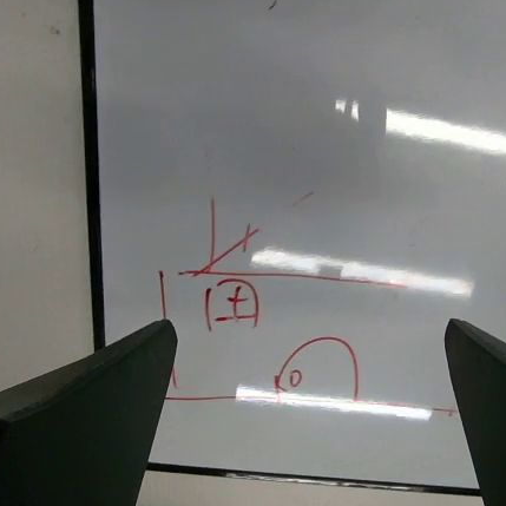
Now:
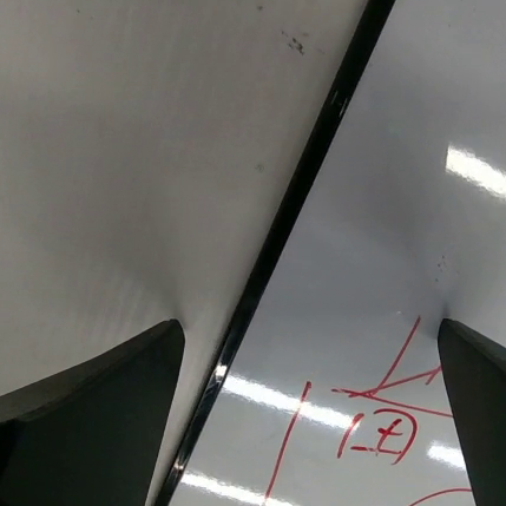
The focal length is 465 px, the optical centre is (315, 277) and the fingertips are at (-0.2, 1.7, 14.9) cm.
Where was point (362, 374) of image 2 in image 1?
[194, 255]
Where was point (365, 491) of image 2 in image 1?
[244, 356]
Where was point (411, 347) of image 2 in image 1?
[218, 224]
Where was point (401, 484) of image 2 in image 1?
[269, 343]
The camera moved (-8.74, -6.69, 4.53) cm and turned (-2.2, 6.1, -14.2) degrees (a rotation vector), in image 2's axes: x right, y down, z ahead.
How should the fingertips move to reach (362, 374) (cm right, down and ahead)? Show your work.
In image 1: (194, 255)
Lens distortion: small
Without the rotation = (194, 255) rotated by (2.2, -6.1, 14.2) degrees = (151, 200)
Disparity in x = 151 − 362 = -211 px
Pixels from centre = 151 − 315 = -164 px
Depth = (focal length × move right − pixels from centre × move ahead) / disparity = (465 × (-8.74) − (-164) × 4.53) / (-211) = (-4064.1 − (-742.92)) / (-211) = -3321.18 / (-211) = 15.7 cm
Right of the camera = (x − centre x) × depth / focal length = (362 − 315) × 15.7 / 465 = 1.6 cm
Down from the camera = (y − centre y) × depth / focal length = (374 − 277) × 15.7 / 465 = 3.3 cm
Offset = (right, down, depth) − fingertips = (1.6, 3.3, 15.7) − (-0.2, 1.7, 14.9) = (1.8, 1.6, 0.8) cm
Would closing now pinch that exact spot? maybe
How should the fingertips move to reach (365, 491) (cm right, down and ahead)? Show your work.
In image 1: (244, 356)
Lens distortion: small
Without the rotation = (244, 356) rotated by (2.2, -6.1, 14.2) degrees = (178, 313)
Disparity in x = 178 − 365 = -187 px
Pixels from centre = 178 − 315 = -137 px
Depth = (focal length × move right − pixels from centre × move ahead) / disparity = (465 × (-8.74) − (-137) × 4.53) / (-187) = (-4064.1 − (-620.61)) / (-187) = -3443.49 / (-187) = 18.4 cm
Right of the camera = (x − centre x) × depth / focal length = (365 − 315) × 18.4 / 465 = 2.0 cm
Down from the camera = (y − centre y) × depth / focal length = (491 − 277) × 18.4 / 465 = 8.5 cm
Offset = (right, down, depth) − fingertips = (2.0, 8.5, 18.4) − (-0.2, 1.7, 14.9) = (2.2, 6.8, 3.5) cm
Would closing now pinch that exact spot? no
